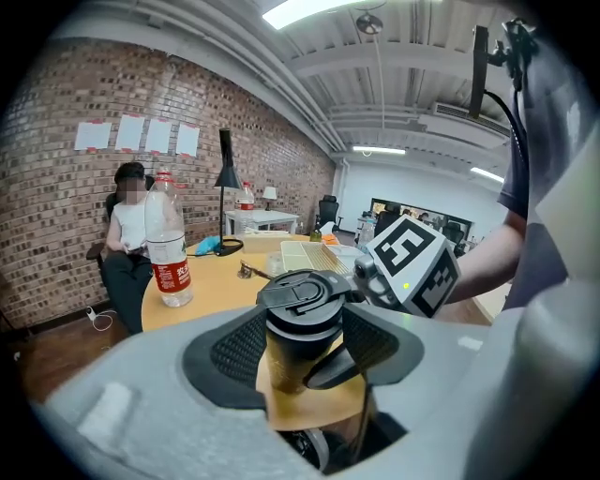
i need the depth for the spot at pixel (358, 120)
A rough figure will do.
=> Somewhere near 2.2 meters.
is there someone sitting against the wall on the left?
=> Yes, a person is sitting in a chair on the left side.
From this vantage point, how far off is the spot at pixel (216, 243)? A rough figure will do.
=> That's 0.6 meters.
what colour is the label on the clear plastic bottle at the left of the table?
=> The label is red with white markings.
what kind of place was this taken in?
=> It looks like an indoor office or lab space with a brick wall and exposed ceiling pipes.
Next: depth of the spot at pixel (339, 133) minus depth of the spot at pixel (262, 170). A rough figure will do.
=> Just about 1.2 meters.
